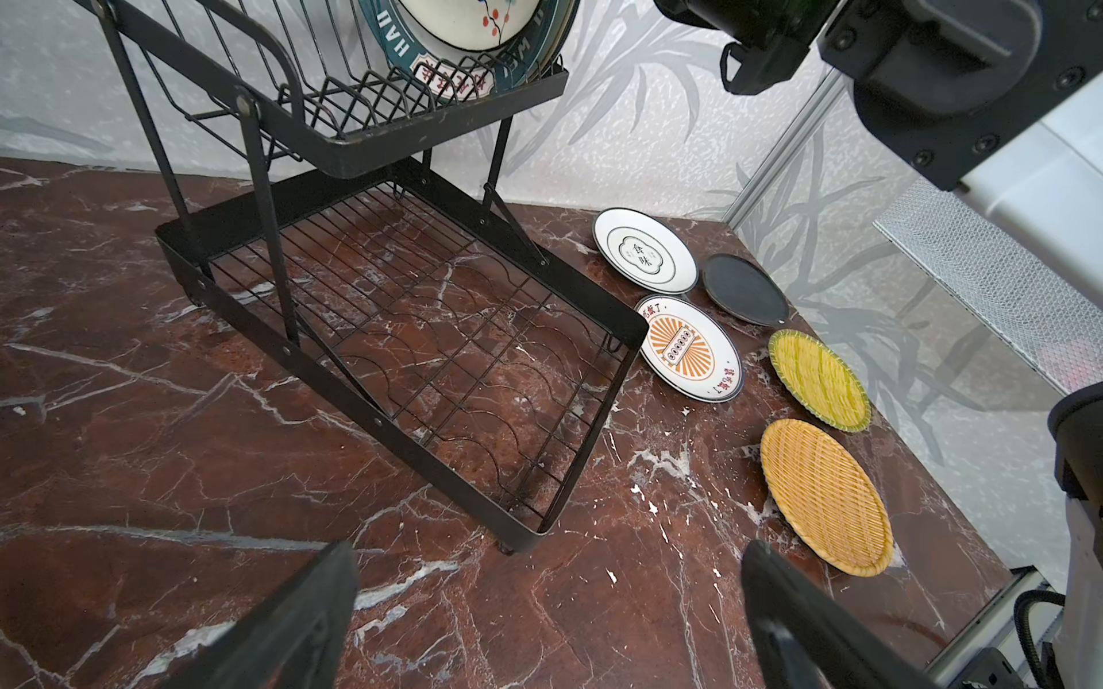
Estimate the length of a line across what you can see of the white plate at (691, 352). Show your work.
Actual size ≈ 18.1 cm
Edge pixels: (640, 302), (734, 396)
Apparent size = √((734 - 640)² + (396 - 302)²) = 133 px
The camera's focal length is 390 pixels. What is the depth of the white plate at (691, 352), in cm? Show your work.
Depth = focal length × actual size / apparent size = 390 × 18.1 / 133 = 53.1 cm
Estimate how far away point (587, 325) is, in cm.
53.6
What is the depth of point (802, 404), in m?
0.562
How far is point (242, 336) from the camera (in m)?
0.365
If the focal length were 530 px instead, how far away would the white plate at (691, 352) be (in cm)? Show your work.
Depth = focal length × actual size / apparent size = 530 × 18.1 / 133 = 72.1 cm
